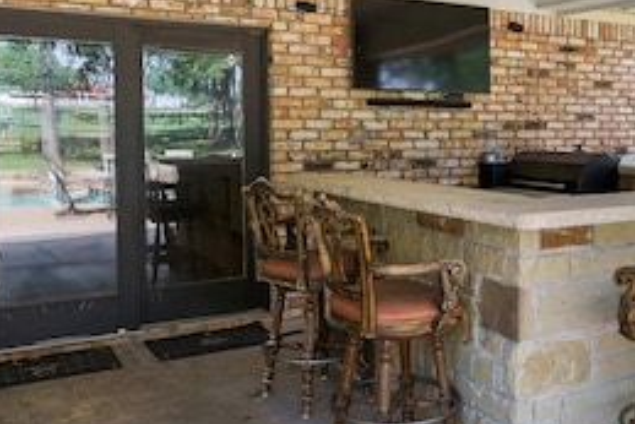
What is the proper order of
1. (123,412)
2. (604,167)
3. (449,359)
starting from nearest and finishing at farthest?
(449,359) → (123,412) → (604,167)

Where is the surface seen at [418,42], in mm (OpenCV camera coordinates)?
(786, -1311, 5721)

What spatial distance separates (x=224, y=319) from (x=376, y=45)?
2245 millimetres

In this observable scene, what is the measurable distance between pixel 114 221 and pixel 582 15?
430 cm

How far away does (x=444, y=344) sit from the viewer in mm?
3392

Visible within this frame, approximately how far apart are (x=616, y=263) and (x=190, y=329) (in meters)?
3.20

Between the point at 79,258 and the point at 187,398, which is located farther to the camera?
the point at 79,258

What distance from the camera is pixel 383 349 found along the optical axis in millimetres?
3068

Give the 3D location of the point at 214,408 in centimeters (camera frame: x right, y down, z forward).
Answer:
(-47, 96, 399)

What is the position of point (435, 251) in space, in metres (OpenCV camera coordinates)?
(0.55, 0.18, 3.45)

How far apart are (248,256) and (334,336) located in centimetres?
125

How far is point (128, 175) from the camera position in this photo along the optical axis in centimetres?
521

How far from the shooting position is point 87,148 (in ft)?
16.9

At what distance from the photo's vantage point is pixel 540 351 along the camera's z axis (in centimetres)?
289

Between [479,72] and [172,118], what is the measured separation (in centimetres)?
240

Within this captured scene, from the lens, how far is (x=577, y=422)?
9.92 feet

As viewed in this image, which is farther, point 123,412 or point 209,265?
point 209,265

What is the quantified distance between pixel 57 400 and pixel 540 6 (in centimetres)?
465

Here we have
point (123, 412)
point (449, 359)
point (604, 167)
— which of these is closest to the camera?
point (449, 359)

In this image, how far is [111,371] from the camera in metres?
4.68

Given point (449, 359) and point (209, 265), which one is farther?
point (209, 265)

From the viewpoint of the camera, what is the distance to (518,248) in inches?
111

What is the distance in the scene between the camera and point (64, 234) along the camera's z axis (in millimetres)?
5133
